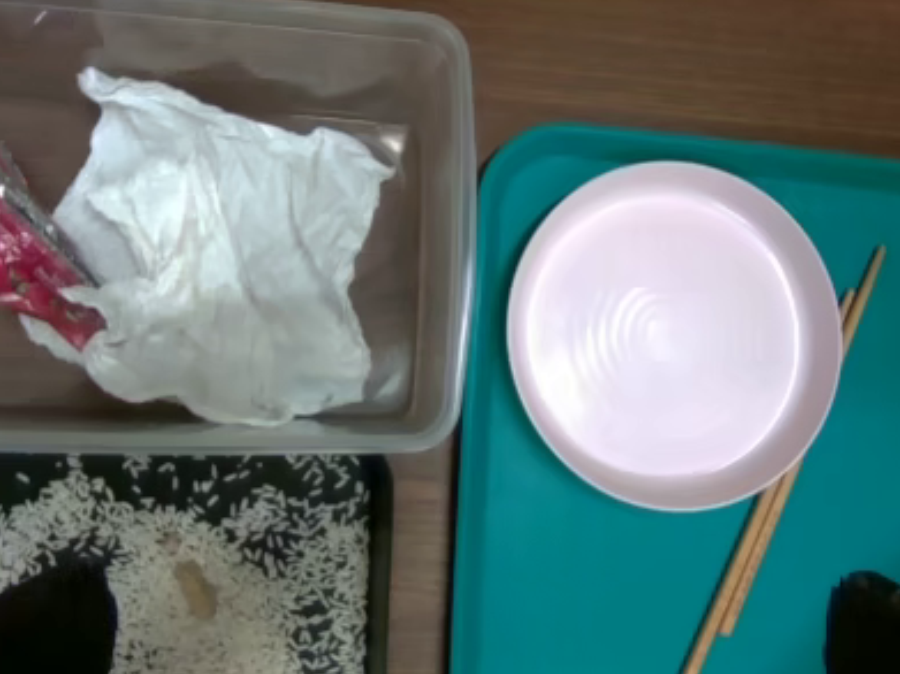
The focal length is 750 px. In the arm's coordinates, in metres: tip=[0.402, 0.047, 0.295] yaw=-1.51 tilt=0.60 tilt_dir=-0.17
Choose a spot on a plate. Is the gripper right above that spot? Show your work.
Plate: pixel (673, 320)
Where the gripper would land: (385, 469)
Offset right in the image ~ 0.157 m
Offset up in the image ~ 0.083 m
Image right, in the arm's axes = (cos(yaw), sin(yaw)) = (cos(-1.51), sin(-1.51)) = (0.061, -0.998)
Image up, in the arm's axes = (-sin(yaw), cos(yaw)) = (0.998, 0.061)
Move = offset right * image right + offset up * image up = 0.157 * (0.061, -0.998) + 0.083 * (0.998, 0.061) = (0.092, -0.152) m
Target = tip + move = (0.402, 0.047) + (0.092, -0.152) = (0.494, -0.105) m
Length of the move = sqrt(0.092**2 + (-0.152)**2) = 0.178 m
Lined up (within 0.02 m)? 0.178 >= 0.02, so no
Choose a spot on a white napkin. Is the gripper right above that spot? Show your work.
White napkin: pixel (212, 215)
Where the gripper would land: (385, 469)
Offset right in the image ~ -0.089 m
Offset up in the image ~ 0.127 m
Image right, in the arm's axes = (cos(yaw), sin(yaw)) = (cos(-1.51), sin(-1.51)) = (0.061, -0.998)
Image up, in the arm's axes = (-sin(yaw), cos(yaw)) = (0.998, 0.061)
Move = offset right * image right + offset up * image up = -0.089 * (0.061, -0.998) + 0.127 * (0.998, 0.061) = (0.121, 0.097) m
Target = tip + move = (0.402, 0.047) + (0.121, 0.097) = (0.523, 0.144) m
Length of the move = sqrt(0.121**2 + 0.097**2) = 0.155 m
Lined up (within 0.02 m)? 0.155 >= 0.02, so no
